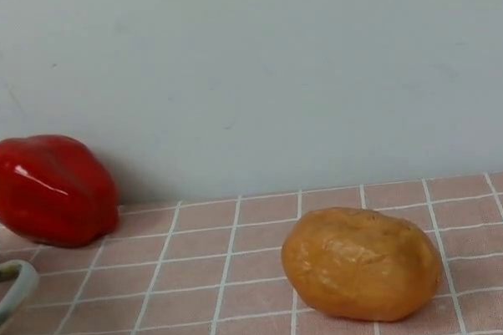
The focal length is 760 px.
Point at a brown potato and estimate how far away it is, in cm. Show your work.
Pixel: (359, 257)
Opposite edges: (280, 253), (440, 275)
Size in the image = sqrt((440 - 280)^2 + (275 - 253)^2) = 162 px
Physical size ≈ 8.4 cm
Distance from the camera = focal length * physical size / size in the image = 760 * 8.4 / 162 = 39.4 cm
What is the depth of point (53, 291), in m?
0.463
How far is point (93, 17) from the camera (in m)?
0.492
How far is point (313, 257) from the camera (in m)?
0.378
